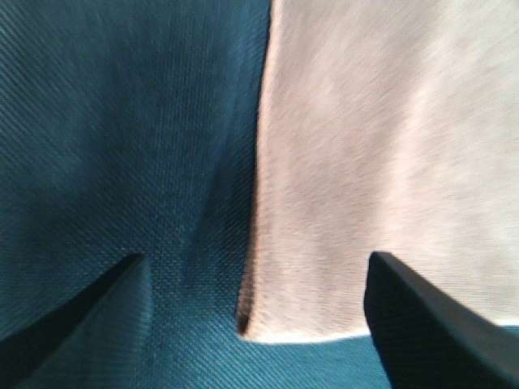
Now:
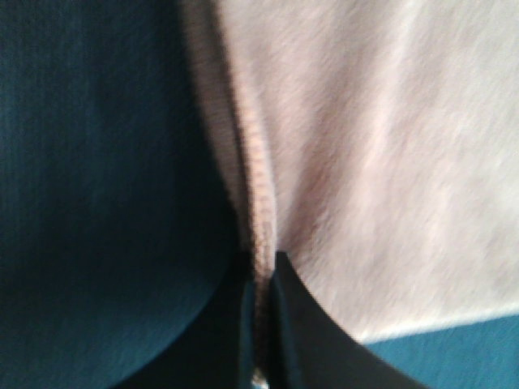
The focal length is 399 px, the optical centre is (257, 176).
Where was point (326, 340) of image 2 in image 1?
on the gripper
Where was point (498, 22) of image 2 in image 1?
[489, 112]
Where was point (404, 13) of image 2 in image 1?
[421, 105]
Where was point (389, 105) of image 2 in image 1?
[410, 167]
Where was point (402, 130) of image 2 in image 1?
[419, 184]
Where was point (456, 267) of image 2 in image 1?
[459, 290]
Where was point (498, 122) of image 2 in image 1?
[490, 182]
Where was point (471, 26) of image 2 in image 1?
[469, 114]
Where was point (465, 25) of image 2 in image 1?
[465, 113]
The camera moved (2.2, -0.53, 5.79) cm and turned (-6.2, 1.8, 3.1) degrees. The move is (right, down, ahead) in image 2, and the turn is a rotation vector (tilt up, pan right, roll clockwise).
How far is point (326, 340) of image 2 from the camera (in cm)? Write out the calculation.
Match in image 1: it moves with the camera, so can't triangulate
Estimated depth ≈ 7.3 cm
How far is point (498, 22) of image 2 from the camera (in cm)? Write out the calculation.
Match in image 1: (489, 112)
Lens distortion: small
Without the rotation = (489, 112) rotated by (6.2, -1.8, -3.1) degrees = (473, 56)
Parallax in y = 56 - 22 = 34 px
Pixels from centre = 56 - 176 = -120 px
Depth = (focal length · move down - pixels from centre · move ahead) / parallax = (399 · (-0.53) - (-120) · 5.79) / 34 = (-211.47 - (-694.8)) / 34 = 483.33 / 34 = 14.2 cm
